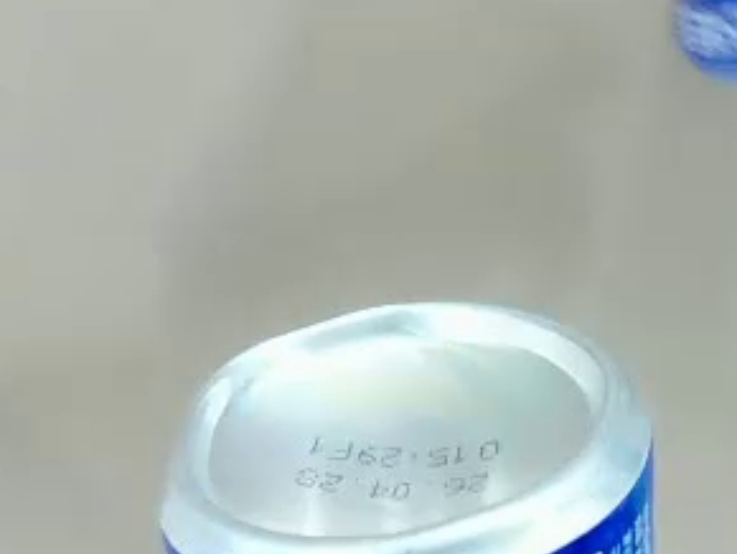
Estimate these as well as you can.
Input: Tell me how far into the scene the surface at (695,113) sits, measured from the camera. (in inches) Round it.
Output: 13in
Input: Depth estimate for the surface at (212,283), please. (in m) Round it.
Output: 0.33m
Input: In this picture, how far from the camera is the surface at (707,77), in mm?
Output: 321mm
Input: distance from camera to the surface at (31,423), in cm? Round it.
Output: 33cm
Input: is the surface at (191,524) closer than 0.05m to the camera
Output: No
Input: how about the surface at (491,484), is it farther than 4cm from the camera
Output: Yes
